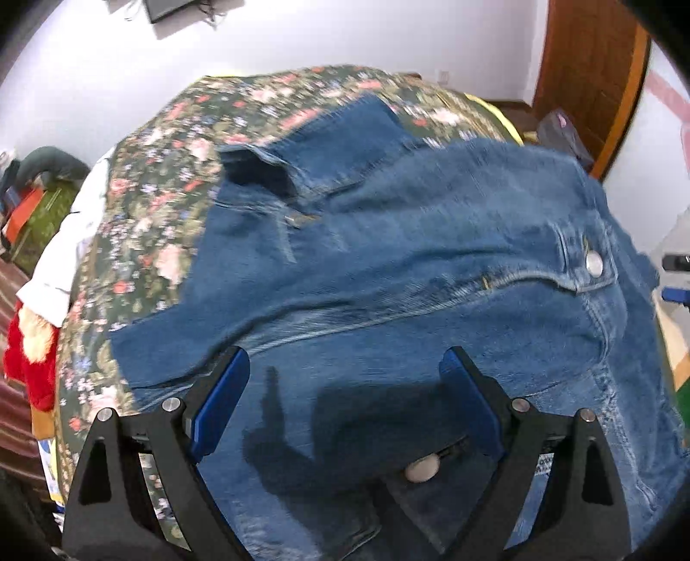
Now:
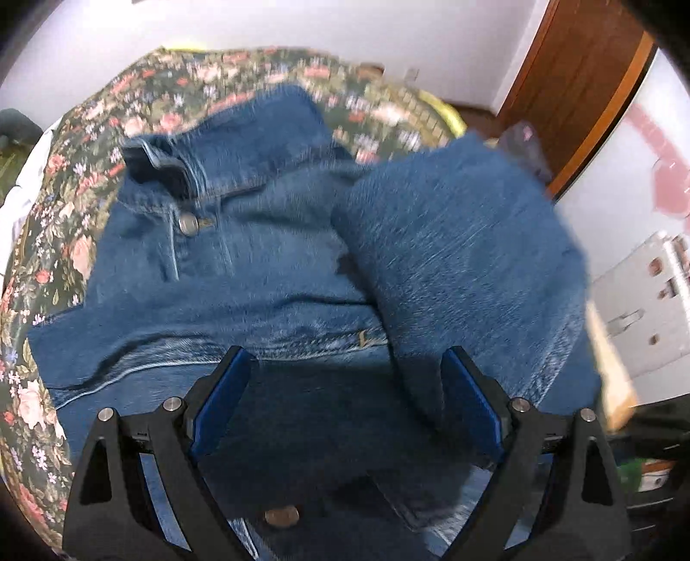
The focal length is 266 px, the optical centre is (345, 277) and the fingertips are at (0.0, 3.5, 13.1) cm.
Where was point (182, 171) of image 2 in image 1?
[287, 172]
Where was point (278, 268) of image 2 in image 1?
[392, 243]
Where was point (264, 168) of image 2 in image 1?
[361, 166]
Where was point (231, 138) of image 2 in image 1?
[324, 143]
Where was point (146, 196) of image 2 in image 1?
[249, 196]
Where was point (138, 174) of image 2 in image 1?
[239, 177]
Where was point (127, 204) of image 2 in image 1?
[230, 205]
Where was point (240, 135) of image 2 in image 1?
[332, 141]
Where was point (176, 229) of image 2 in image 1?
[284, 223]
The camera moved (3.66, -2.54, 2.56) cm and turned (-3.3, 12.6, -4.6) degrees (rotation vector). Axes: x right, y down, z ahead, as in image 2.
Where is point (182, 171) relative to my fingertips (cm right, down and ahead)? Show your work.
Match in image 1: (287, 172)
Lens distortion: too large to triangulate
Depth ≈ 15.6 cm
Right of the camera ≈ -11.9 cm
Down from the camera ≈ -7.8 cm
Offset = (right, down, depth) - fingertips = (-11.9, -7.8, 15.6) - (0.0, 3.5, 13.1) = (-11.9, -11.3, 2.5) cm
Is that point where the fingertips would close? no
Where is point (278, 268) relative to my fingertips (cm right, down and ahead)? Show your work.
Match in image 1: (392, 243)
Lens distortion: small
Corrected for the turn = (392, 243) rotated by (3.3, -12.6, 4.6) degrees = (336, 229)
Shift in x = 336 - 278 = 58 px
Pixels from centre = 336 - 345 = -9 px
Depth = (focal length * move right - pixels from centre * move ahead) / shift = (266 * 3.66 - (-9) * 2.56) / 58 = (973.56 - (-23.04)) / 58 = 996.6 / 58 = 17.2 cm
Right of the camera = (x - centre x) * depth / focal length = (278 - 345) * 17.2 / 266 = -4.3 cm
Down from the camera = (y - centre y) * depth / focal length = (268 - 277) * 17.2 / 266 = -0.6 cm
Offset = (right, down, depth) - fingertips = (-4.3, -0.6, 17.2) - (0.0, 3.5, 13.1) = (-4.3, -4.1, 4.1) cm
Is that point where the fingertips would close? no
